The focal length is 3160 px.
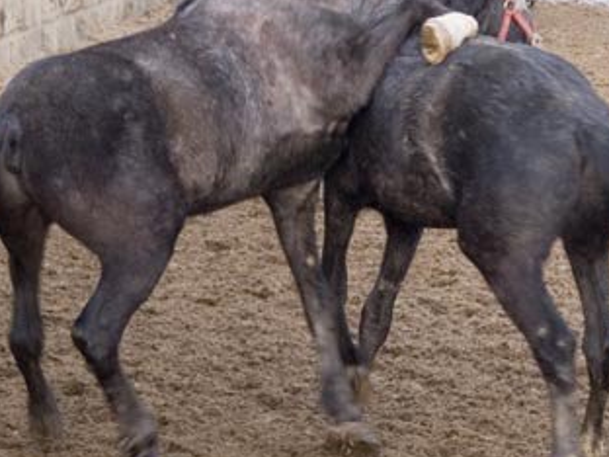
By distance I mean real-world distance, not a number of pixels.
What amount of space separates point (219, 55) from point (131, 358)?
2.32 meters

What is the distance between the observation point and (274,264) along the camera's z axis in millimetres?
14769

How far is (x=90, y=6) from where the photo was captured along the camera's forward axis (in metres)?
28.7

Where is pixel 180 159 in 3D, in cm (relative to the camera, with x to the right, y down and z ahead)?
(-38, -21, 962)

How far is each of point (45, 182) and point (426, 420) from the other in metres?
1.97

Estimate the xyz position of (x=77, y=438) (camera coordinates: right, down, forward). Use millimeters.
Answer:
(-745, 687, 10360)

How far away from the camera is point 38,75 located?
31.4ft

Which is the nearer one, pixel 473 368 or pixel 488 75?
pixel 488 75

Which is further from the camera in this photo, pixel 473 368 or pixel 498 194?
pixel 473 368

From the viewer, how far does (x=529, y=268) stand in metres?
9.31

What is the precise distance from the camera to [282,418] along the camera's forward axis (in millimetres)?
10781

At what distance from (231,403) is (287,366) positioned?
0.79 m

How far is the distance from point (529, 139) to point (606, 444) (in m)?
1.32

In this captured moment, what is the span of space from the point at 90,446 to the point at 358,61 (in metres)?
1.52

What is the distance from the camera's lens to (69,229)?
9.40m

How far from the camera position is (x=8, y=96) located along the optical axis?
31.3ft

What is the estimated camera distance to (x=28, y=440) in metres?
10.3

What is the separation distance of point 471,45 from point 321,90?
1.87ft

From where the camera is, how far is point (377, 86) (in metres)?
10.2

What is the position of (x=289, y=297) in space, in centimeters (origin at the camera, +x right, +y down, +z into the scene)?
(-6, 30, 1366)
